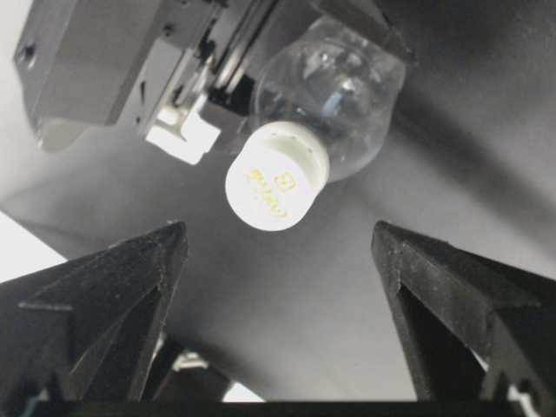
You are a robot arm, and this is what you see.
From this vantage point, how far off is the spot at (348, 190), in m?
about 0.392m
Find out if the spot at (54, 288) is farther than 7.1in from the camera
nope
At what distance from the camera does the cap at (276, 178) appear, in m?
about 0.194m
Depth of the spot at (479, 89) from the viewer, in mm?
about 336mm
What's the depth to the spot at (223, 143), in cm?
about 30.4cm
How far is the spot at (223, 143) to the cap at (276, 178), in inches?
about 4.6in
